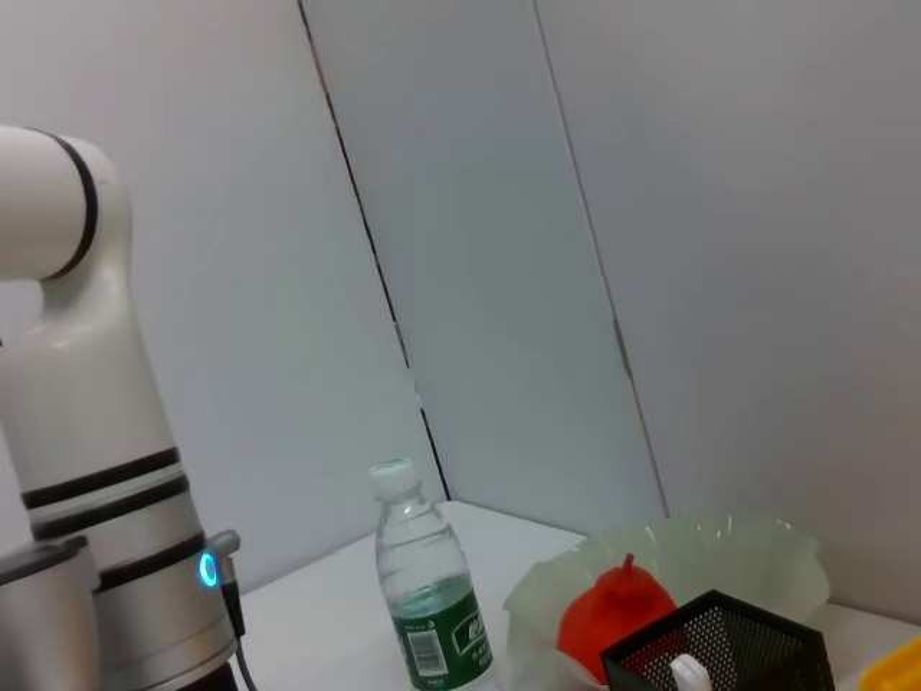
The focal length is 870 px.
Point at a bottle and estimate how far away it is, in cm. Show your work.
Position in the image: (425, 606)
Endpoints: (382, 588), (466, 565)
Apparent size = √((466 − 382)² + (588 − 565)²) = 87 px
Real size ≈ 5.9 cm
Distance = focal length × real size / apparent size = 870 × 5.9 / 87 = 59.0 cm
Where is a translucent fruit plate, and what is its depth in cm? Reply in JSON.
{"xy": [734, 553], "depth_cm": 64.1}
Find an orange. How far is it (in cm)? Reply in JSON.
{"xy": [612, 612], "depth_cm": 56.0}
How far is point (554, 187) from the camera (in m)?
0.721
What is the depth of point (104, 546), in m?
0.401
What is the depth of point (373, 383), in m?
1.040
